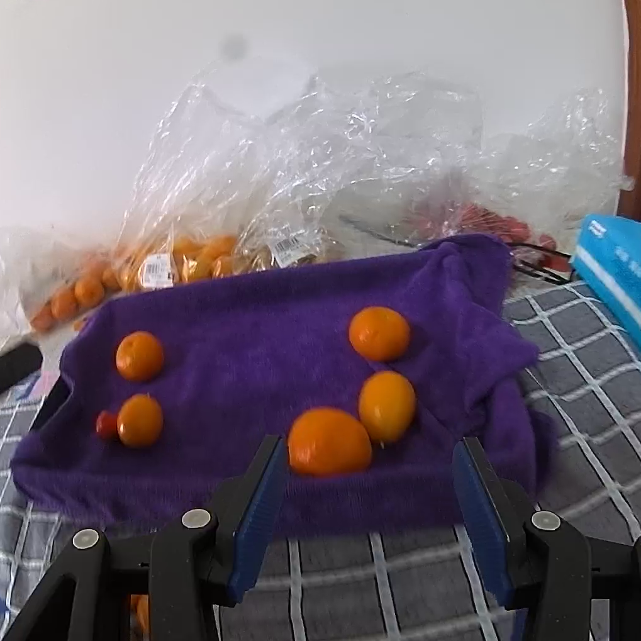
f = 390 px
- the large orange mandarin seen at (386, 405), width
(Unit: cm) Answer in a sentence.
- A grasp on the large orange mandarin seen at (386, 405) requires a jaw opening of about 3.1 centimeters.
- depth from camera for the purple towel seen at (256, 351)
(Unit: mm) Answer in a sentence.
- The purple towel seen at (256, 351) appears at a camera distance of 289 millimeters.
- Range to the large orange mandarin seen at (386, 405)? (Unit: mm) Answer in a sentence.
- In camera coordinates, the large orange mandarin seen at (386, 405) has a depth of 207 millimeters.
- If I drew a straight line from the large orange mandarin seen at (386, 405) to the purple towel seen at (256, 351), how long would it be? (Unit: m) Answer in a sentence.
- The actual distance between the large orange mandarin seen at (386, 405) and the purple towel seen at (256, 351) is close to 0.129 meters.
